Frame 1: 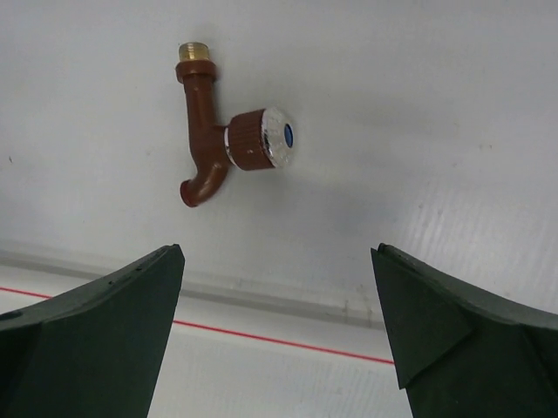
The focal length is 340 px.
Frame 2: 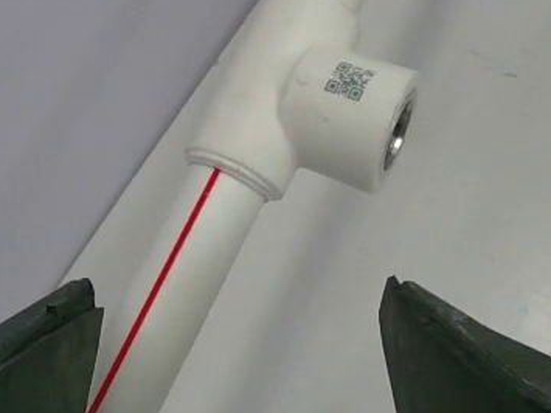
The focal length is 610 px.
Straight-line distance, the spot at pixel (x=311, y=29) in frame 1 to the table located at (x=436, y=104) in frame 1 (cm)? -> approx. 9.4cm
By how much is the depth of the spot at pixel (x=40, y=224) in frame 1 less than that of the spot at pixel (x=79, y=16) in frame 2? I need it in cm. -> 22.5cm
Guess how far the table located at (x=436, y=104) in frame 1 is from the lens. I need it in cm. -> approx. 20.9cm
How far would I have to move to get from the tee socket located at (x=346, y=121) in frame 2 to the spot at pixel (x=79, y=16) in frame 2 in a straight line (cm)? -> approx. 41.3cm
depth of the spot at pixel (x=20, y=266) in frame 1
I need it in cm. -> approx. 29.2cm
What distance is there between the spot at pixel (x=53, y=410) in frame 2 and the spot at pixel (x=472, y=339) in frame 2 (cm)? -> approx. 7.8cm
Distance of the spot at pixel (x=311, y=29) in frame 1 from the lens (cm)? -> approx. 22.2cm
